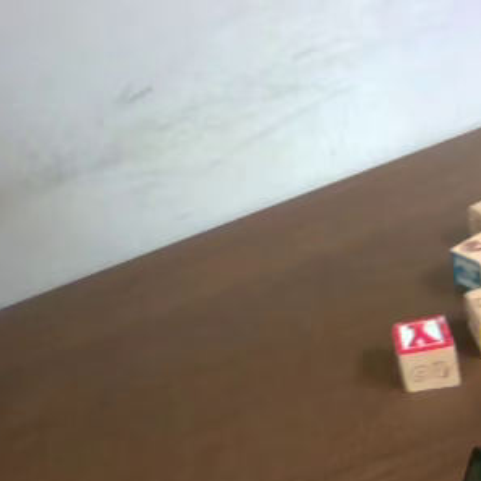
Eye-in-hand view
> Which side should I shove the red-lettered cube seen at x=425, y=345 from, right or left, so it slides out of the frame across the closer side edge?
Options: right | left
left
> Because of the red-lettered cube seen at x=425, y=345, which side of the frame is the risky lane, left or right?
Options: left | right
right
